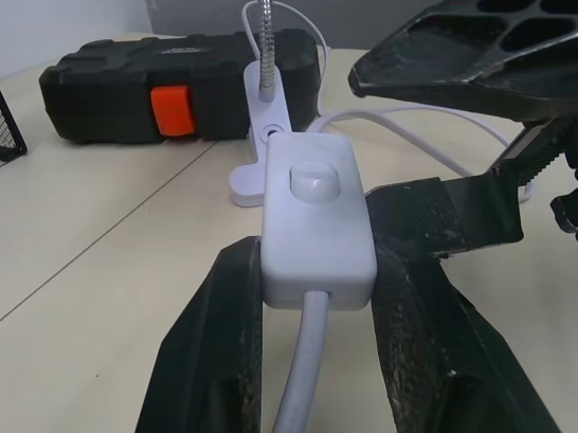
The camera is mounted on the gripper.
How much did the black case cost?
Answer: Can't tell from the photo
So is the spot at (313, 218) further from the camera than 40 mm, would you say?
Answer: Yes.
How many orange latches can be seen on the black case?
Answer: Just one
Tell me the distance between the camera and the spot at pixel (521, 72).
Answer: Approx. 68 mm.
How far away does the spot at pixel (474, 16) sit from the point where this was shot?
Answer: Approx. 72 mm.
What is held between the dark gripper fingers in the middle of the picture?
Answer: It is a white rectangular block with a round button on its face and a cord coming out of it.
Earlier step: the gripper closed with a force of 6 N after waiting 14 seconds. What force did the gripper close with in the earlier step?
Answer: 6 N
